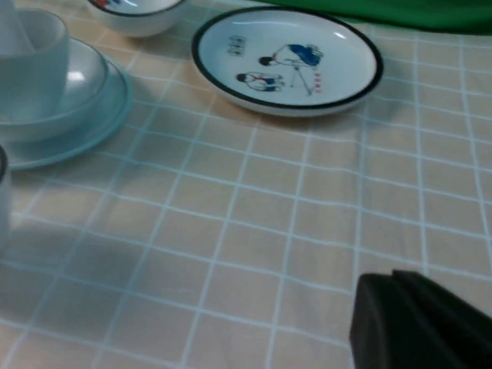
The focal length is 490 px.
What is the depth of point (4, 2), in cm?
38.0
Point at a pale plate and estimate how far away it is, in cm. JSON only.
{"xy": [292, 64], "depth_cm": 51.4}
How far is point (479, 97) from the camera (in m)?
0.504
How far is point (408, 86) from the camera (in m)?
0.509
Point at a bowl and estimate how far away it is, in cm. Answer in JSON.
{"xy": [140, 4], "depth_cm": 54.1}
